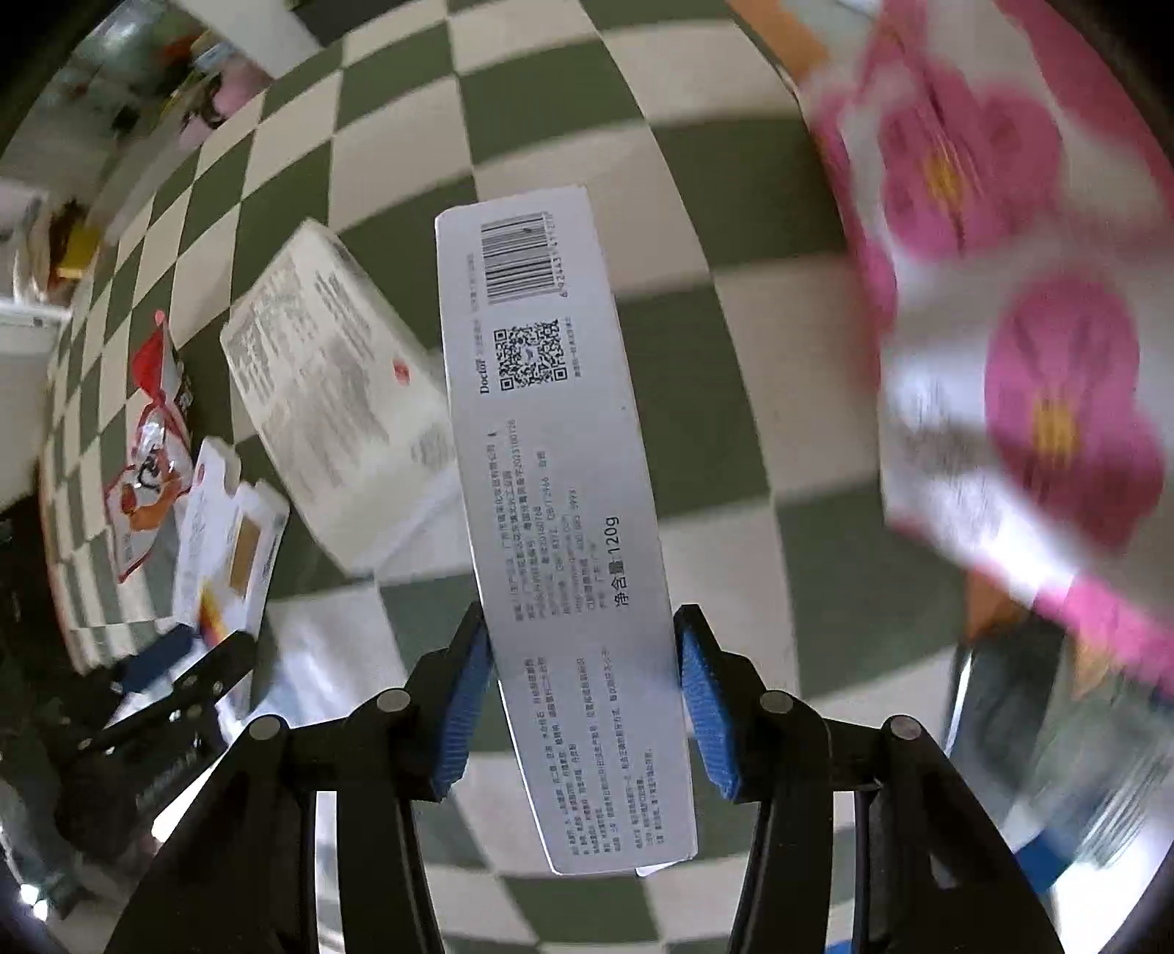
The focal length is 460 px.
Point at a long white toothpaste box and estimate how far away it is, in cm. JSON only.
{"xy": [558, 478], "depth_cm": 10.3}
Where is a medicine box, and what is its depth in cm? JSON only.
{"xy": [228, 544], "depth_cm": 16.8}
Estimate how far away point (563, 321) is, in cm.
10.3
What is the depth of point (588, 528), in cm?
10.2
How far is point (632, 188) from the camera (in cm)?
13.8
